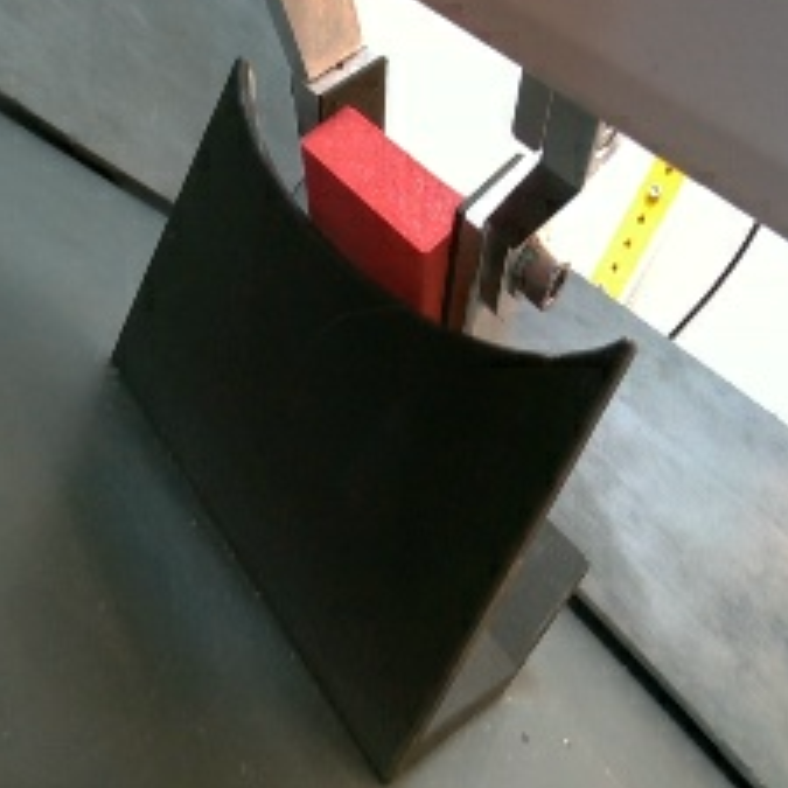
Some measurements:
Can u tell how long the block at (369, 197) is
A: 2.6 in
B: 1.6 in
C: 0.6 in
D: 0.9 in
B
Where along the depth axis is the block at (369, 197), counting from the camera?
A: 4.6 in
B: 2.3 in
A
